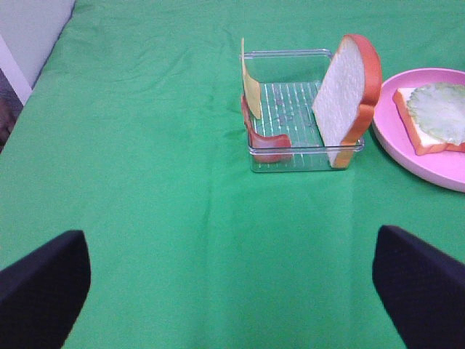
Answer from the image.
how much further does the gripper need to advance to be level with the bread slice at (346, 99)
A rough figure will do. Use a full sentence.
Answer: Along the tool axis, the bread slice at (346, 99) sits beyond the tool tip by 30 cm.
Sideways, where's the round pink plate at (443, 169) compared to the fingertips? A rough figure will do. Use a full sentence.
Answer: Relative to the jaws, the side-to-side position of the round pink plate is 26 cm right.
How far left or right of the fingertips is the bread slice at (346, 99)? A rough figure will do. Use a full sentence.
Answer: The horizontal offset in the image from the tool tip to the bread slice at (346, 99) is 13 cm right.
